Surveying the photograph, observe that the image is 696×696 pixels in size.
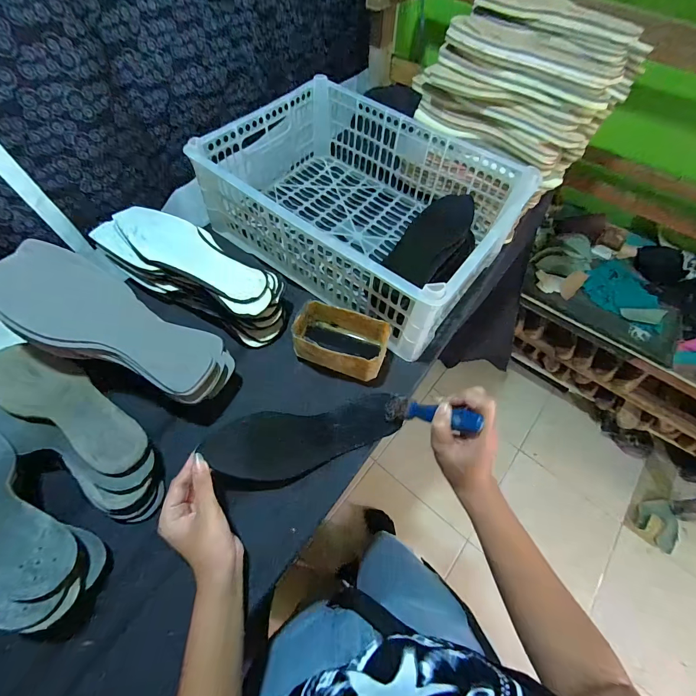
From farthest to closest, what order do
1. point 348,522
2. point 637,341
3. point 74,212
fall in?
point 348,522 > point 637,341 > point 74,212

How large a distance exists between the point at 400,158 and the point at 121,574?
2.371 ft

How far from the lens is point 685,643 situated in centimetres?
103.6

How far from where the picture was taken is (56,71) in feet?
1.515

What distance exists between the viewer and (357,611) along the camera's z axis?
1.258 feet

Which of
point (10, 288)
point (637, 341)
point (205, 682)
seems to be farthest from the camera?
point (637, 341)

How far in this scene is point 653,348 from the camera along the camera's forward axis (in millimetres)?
847

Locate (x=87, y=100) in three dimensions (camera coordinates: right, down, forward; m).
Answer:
(-0.385, -0.366, 0.502)

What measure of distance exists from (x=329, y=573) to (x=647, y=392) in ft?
3.663

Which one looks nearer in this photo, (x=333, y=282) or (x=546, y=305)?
(x=333, y=282)

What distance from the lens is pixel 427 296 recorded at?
384 millimetres

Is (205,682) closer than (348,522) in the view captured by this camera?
Yes

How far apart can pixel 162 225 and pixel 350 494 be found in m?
1.061

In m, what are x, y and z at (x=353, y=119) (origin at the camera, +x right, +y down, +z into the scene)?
(0.010, -0.423, 0.628)

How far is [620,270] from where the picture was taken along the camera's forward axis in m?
0.937

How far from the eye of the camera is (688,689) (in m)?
0.989

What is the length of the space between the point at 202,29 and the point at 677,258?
4.269 feet

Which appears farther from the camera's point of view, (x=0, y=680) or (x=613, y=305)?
(x=613, y=305)

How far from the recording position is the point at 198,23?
1.933 feet

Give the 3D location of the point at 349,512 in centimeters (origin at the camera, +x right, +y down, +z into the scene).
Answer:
(0.5, 58.1, 120.1)

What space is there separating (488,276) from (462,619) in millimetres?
511

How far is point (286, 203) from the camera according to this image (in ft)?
2.118

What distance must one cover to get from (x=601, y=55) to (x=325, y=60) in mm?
644
